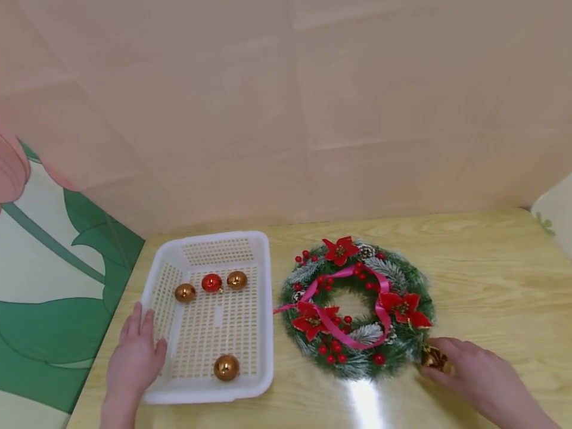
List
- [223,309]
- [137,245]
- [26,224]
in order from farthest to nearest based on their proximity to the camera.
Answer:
[137,245]
[223,309]
[26,224]

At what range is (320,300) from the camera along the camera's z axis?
0.619m

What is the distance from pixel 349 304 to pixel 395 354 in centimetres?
13.6

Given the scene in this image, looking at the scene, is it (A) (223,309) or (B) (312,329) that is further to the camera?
(A) (223,309)

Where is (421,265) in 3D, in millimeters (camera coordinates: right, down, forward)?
(297, 126, 652)

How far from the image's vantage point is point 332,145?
0.546 metres

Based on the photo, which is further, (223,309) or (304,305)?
(223,309)

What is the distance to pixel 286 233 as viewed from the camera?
2.506 ft

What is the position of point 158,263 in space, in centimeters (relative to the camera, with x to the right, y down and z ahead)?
(-28.8, 12.4, 61.6)

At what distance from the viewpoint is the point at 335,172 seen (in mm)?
615

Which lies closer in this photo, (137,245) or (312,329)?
(312,329)

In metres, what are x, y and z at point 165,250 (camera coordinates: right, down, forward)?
(-0.280, 0.094, 0.636)

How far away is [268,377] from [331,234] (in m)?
0.413

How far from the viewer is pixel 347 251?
0.618 metres

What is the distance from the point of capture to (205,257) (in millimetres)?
691

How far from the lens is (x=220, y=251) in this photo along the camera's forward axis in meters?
0.674

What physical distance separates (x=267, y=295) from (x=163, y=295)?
24.6 centimetres

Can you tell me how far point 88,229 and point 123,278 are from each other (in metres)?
0.179

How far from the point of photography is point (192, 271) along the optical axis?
70.1 centimetres

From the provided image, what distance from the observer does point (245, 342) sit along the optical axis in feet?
1.860

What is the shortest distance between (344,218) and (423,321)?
33.7 cm

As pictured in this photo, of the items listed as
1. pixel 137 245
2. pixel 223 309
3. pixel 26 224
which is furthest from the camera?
pixel 137 245

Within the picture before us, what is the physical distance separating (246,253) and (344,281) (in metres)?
0.235
